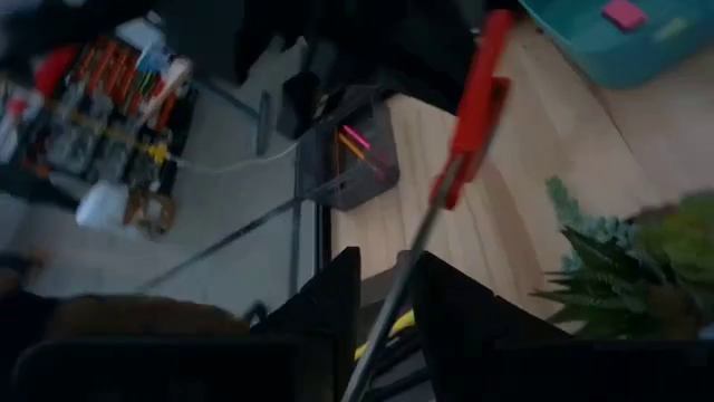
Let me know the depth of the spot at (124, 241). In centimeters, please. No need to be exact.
381 cm
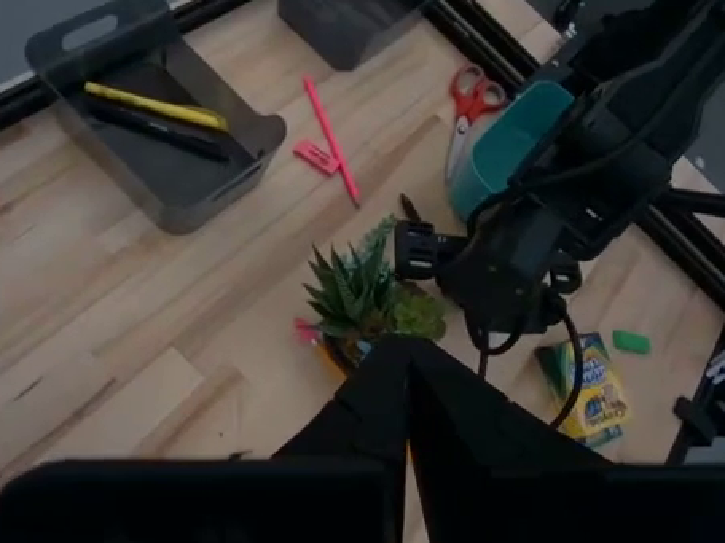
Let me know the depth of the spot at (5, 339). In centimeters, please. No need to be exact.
41 cm
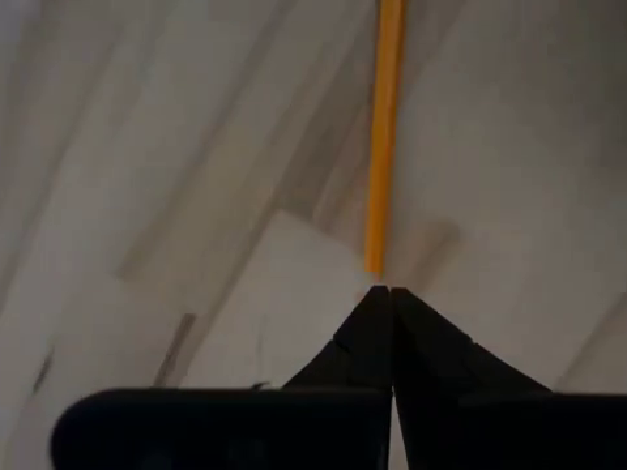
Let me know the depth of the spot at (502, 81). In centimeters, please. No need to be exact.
14 cm
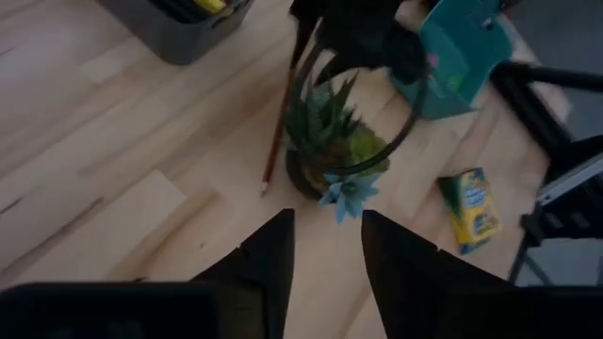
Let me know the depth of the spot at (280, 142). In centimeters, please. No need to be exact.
36 cm
